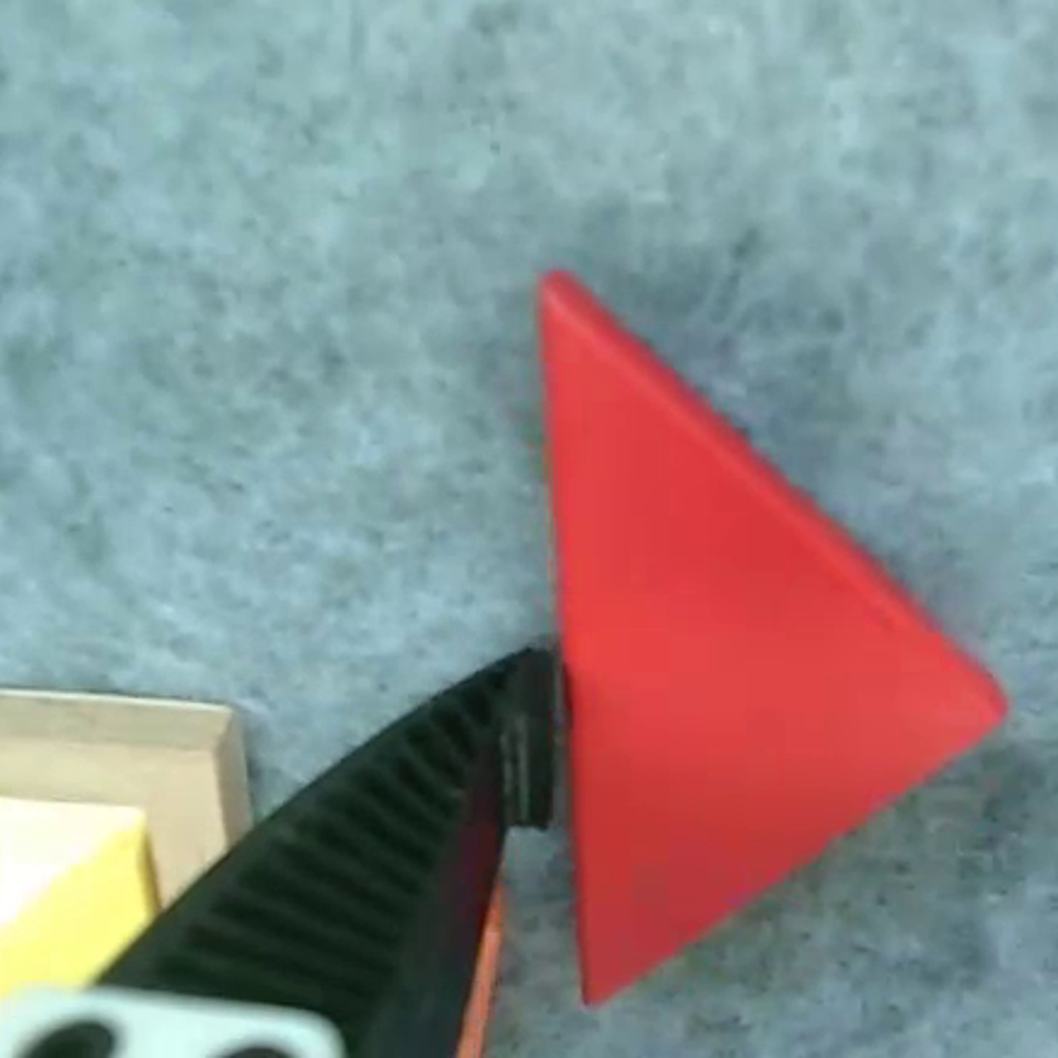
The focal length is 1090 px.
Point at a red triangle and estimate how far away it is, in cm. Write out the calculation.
Pixel: (762, 684)
Edge pixels: (563, 639), (924, 617)
Apparent span = √((924 - 563)² + (639 - 617)²) = 362 px
Physical span ≈ 3.7 cm
Depth = focal length × physical span / apparent span = 1090 × 3.7 / 362 = 11.1 cm
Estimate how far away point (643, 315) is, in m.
0.108
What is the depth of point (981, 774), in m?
0.131
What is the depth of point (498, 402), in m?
0.113
